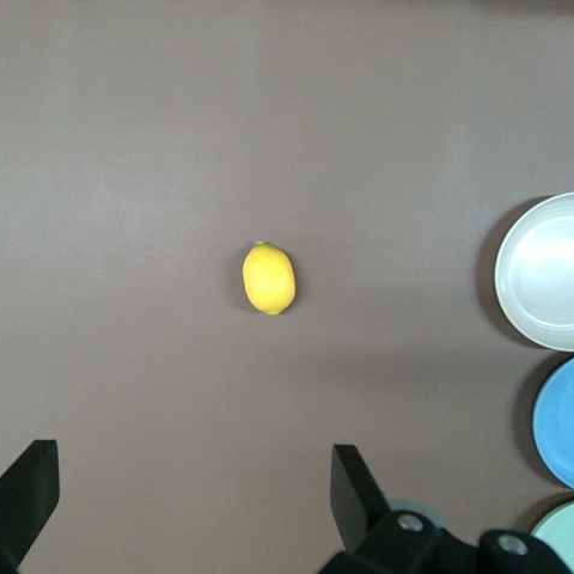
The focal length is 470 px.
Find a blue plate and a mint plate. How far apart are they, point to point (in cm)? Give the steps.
Blue plate: pixel (573, 423), depth ~ 59.6 cm
Mint plate: pixel (573, 538), depth ~ 60.7 cm
Offset across the image ~ 15.4 cm
Depth offset = 60.7 - 59.6 = 1.1 cm
Distance = sqrt(offset across the image**2 + depth offset**2) = sqrt(15.4**2 + 1.1**2) = 15.4 cm
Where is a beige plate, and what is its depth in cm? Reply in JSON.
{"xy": [556, 268], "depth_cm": 57.8}
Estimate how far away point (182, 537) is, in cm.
65.3
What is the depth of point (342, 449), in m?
0.145
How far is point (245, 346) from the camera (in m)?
0.623
